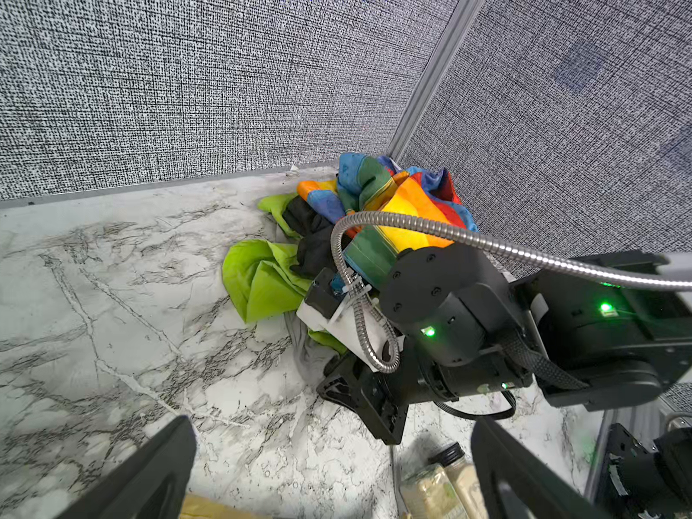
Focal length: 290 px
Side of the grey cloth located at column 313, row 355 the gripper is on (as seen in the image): right
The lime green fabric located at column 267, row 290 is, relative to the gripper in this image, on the left.
